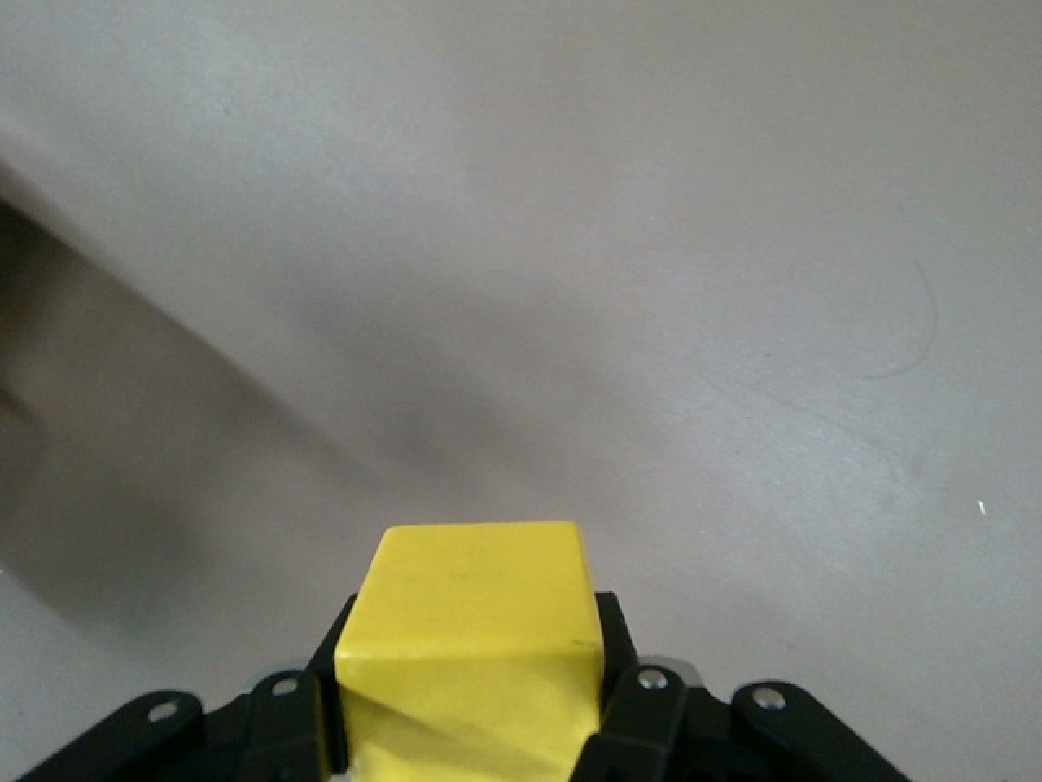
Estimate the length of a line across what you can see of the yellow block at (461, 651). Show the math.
Physical size ~ 4.8 cm
Endpoints: (336, 651), (603, 651)
Apparent size = 603 - 336 = 267 px
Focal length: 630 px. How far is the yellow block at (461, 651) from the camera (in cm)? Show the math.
Depth = focal length * physical size / apparent size = 630 * 4.8 / 267 = 11.3 cm
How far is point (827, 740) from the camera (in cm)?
9.5
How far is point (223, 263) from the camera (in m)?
0.322
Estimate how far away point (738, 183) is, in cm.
29.2
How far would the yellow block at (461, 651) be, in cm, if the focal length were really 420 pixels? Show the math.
Depth = focal length * physical size / apparent size = 420 * 4.8 / 267 = 7.6 cm
